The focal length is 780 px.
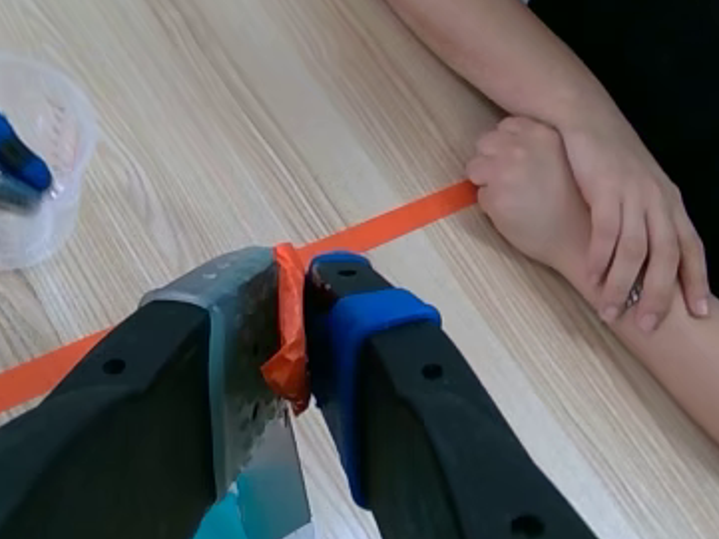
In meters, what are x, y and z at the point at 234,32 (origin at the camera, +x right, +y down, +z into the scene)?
(-0.092, -0.175, 0.574)

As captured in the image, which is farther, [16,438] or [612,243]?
[612,243]

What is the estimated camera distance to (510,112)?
0.589 m

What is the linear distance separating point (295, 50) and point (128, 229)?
20.4cm

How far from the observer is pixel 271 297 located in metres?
0.124

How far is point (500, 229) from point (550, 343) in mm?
87

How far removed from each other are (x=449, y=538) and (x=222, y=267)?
0.207 ft

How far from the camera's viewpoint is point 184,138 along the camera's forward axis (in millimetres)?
515

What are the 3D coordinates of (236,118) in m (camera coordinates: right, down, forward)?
(-0.085, -0.104, 0.538)

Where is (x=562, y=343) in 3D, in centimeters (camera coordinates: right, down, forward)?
(14.0, 5.1, 53.7)

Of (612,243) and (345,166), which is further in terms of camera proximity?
(345,166)

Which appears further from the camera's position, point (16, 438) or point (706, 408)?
point (706, 408)

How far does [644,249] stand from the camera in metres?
0.508

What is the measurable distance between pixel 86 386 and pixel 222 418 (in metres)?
0.026

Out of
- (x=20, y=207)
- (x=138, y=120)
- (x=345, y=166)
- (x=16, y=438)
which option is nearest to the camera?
(x=16, y=438)

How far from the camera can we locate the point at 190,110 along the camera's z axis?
52.7 cm

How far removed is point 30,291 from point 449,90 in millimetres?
352

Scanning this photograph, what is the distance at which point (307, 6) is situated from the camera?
2.008 ft

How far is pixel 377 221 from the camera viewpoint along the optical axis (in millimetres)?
535

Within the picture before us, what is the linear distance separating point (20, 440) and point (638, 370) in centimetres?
52.8

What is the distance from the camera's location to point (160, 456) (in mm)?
92

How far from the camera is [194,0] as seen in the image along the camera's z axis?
1.890ft

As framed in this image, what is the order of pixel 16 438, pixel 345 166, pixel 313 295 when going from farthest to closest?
pixel 345 166 → pixel 313 295 → pixel 16 438
